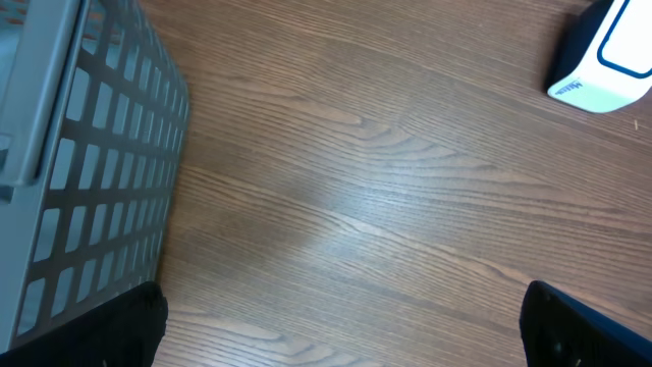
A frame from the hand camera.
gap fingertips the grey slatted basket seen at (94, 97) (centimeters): 16
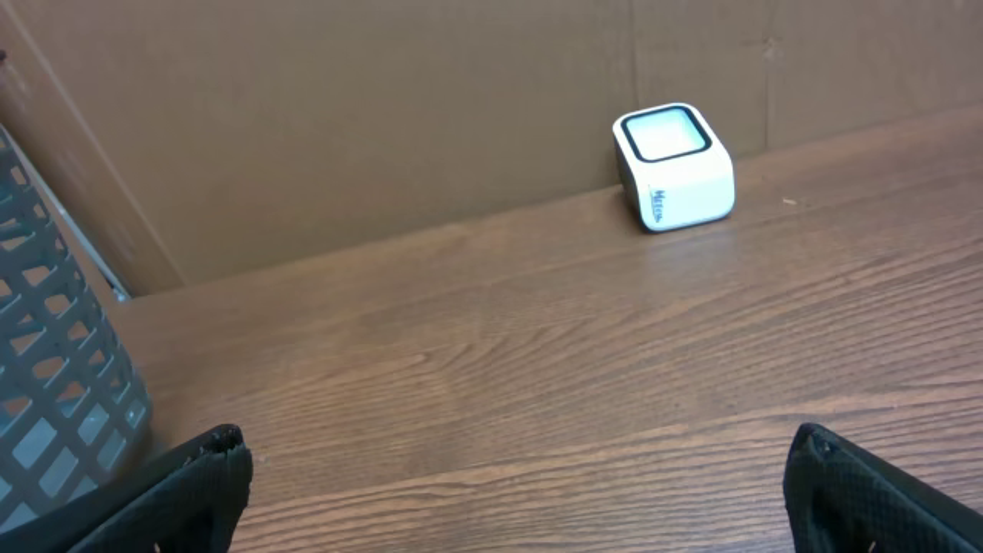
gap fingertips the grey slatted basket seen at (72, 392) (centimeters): 32
